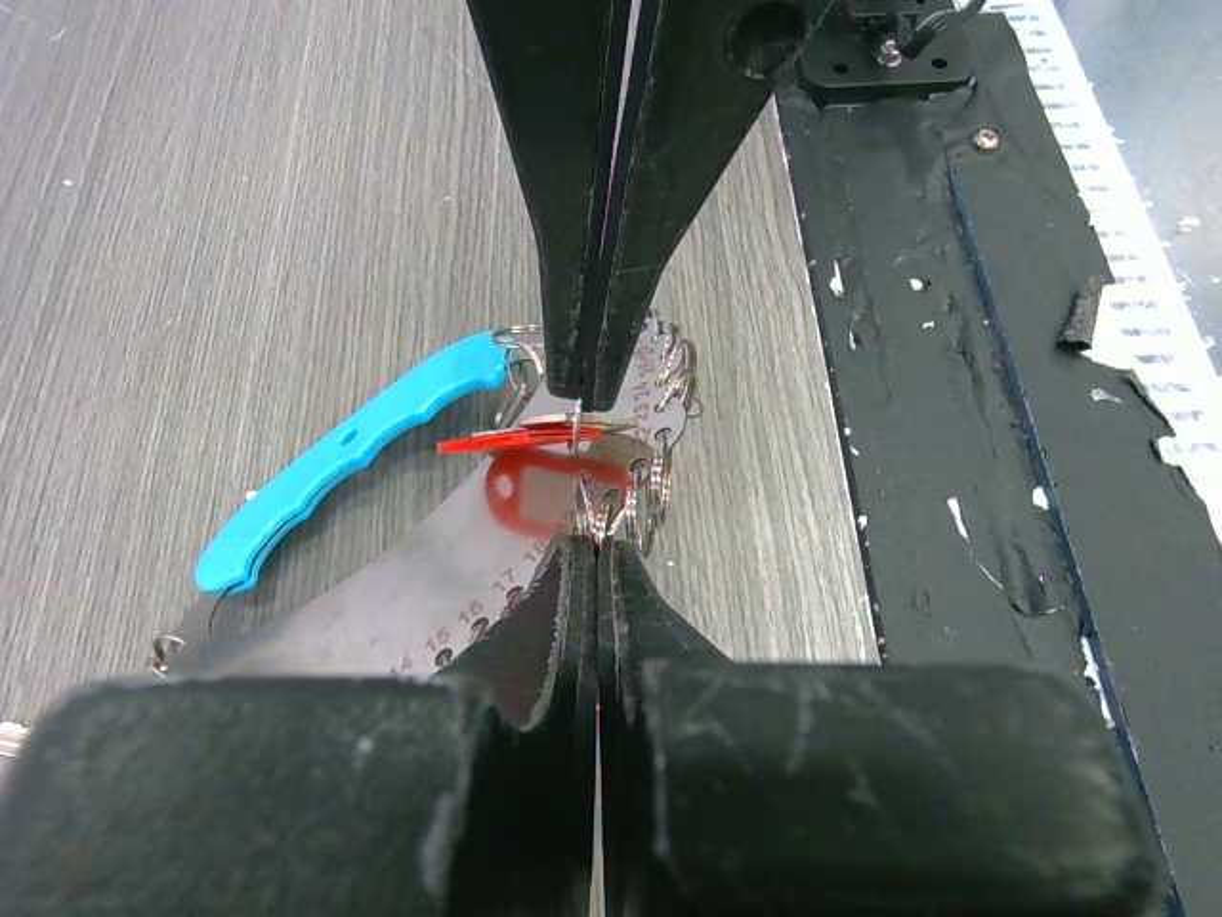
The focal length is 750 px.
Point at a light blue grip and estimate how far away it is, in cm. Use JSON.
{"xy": [468, 367], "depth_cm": 23.7}
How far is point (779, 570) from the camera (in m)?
0.23
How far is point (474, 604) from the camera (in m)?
0.16
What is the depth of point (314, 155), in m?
0.30
